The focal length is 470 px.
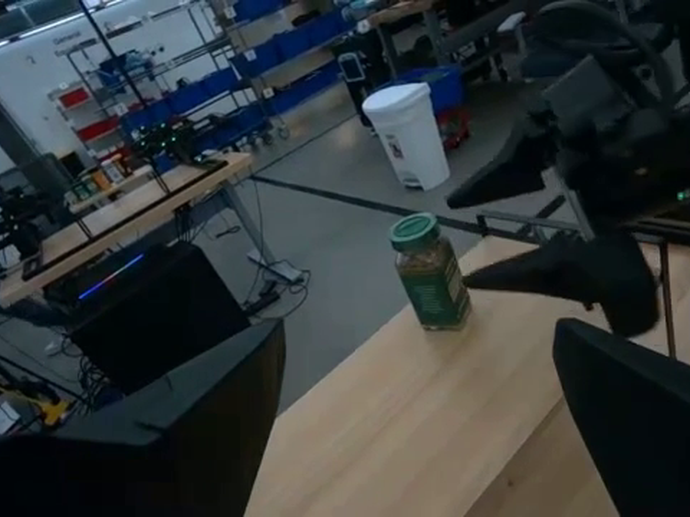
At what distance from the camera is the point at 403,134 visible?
2.854 m

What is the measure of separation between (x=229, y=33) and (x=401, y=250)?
212.97 inches

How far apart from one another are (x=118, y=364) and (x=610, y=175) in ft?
6.676

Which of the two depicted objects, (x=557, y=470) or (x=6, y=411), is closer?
(x=557, y=470)

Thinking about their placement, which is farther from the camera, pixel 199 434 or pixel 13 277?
pixel 13 277

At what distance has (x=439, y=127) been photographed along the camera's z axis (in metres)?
3.193

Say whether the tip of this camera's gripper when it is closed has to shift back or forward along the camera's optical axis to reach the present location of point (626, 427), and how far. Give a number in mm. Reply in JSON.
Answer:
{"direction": "back", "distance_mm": 31}

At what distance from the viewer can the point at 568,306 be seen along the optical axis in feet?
1.299

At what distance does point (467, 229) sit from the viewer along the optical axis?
242.0 cm

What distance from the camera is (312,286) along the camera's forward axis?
255.5cm

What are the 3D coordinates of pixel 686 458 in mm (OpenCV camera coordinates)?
(50, 30, 64)

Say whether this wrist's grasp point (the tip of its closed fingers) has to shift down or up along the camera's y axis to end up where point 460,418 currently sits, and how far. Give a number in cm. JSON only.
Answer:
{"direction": "down", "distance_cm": 10.3}

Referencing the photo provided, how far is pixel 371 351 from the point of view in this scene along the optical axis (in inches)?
17.88

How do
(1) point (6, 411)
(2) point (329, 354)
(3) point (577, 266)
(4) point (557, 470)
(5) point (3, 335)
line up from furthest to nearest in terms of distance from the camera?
1. (5) point (3, 335)
2. (1) point (6, 411)
3. (2) point (329, 354)
4. (4) point (557, 470)
5. (3) point (577, 266)

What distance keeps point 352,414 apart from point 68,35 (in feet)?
18.525

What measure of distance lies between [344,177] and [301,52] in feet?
7.546

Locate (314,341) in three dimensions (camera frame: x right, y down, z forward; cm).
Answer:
(-13.7, 37.7, 213.5)

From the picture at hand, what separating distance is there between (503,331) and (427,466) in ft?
0.458

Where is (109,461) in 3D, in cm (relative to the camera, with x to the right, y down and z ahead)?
(-2.4, 2.1, 5.0)

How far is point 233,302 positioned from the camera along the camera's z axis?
219.3cm

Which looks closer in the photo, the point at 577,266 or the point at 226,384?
the point at 226,384

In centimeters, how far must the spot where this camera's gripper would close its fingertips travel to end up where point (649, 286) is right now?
17.8

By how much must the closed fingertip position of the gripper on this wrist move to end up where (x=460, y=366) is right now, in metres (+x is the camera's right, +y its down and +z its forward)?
(0.081, 0.073, 0.284)

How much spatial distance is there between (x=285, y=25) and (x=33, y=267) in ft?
13.652

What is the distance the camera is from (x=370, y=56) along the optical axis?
3766mm

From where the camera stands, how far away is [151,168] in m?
2.293

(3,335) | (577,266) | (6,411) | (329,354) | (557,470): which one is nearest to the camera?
(577,266)
